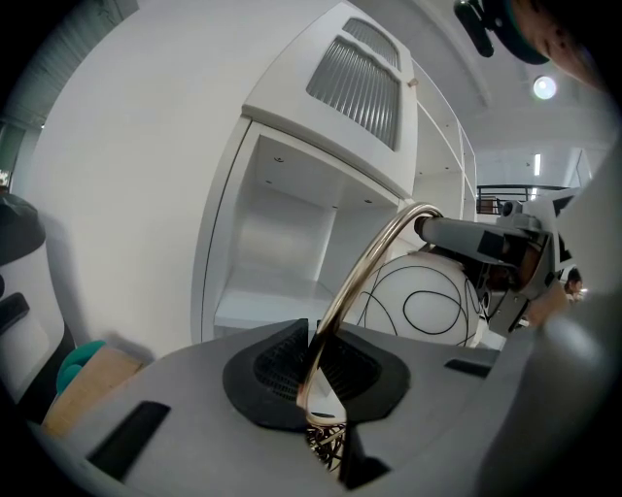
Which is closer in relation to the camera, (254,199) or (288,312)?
(288,312)

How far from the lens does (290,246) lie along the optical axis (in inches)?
16.66

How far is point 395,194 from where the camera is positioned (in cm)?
23.9

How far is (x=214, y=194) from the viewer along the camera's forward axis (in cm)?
13.5

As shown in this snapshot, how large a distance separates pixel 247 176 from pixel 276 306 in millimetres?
198

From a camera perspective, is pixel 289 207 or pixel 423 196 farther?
pixel 423 196

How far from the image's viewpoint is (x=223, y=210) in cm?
14.1

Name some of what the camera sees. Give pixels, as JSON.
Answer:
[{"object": "white globe shade", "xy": [428, 297]}]

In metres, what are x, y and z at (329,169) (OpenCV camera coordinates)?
(0.026, -0.115, 0.198)

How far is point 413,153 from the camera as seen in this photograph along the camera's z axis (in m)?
0.22

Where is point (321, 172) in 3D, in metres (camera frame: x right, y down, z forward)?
(0.015, -0.119, 0.214)

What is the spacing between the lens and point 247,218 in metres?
0.37

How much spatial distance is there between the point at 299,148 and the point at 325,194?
15.7cm

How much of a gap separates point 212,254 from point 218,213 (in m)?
0.05

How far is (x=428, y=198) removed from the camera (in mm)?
522

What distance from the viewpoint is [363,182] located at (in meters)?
0.21

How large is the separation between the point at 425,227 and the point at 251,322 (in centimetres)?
21.8

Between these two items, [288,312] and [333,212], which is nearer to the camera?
[288,312]
